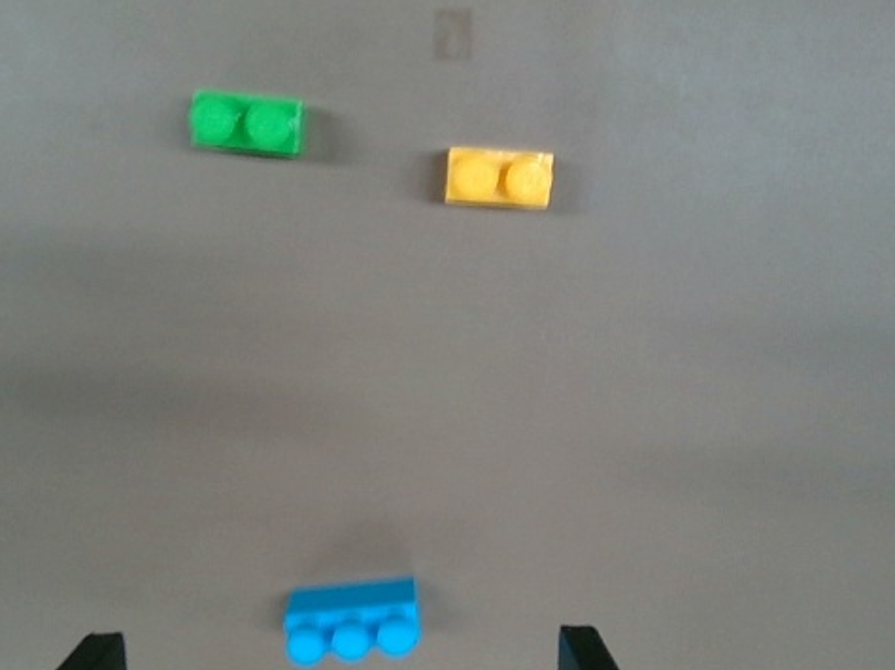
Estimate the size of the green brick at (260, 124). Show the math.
Actual span ≈ 6.5 cm
Opposite edges: (192, 117), (305, 130)
Span in pixels = sqrt((305 - 192)^2 + (130 - 117)^2) = 114 px
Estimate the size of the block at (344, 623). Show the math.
Actual span ≈ 9.5 cm
Opposite edges: (284, 629), (419, 617)
Span in pixels = sqrt((419 - 284)^2 + (629 - 617)^2) = 136 px
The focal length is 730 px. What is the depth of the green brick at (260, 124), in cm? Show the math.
Depth = focal length * actual span / span in pixels = 730 * 6.5 / 114 = 41.6 cm
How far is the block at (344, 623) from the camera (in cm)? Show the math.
Depth = focal length * actual span / span in pixels = 730 * 9.5 / 136 = 51.0 cm
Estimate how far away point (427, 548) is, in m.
0.544
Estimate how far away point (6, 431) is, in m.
0.520
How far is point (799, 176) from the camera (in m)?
0.472
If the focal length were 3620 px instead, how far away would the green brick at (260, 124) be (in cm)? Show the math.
Depth = focal length * actual span / span in pixels = 3620 * 6.5 / 114 = 206.4 cm
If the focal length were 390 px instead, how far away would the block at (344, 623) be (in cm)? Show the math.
Depth = focal length * actual span / span in pixels = 390 * 9.5 / 136 = 27.2 cm
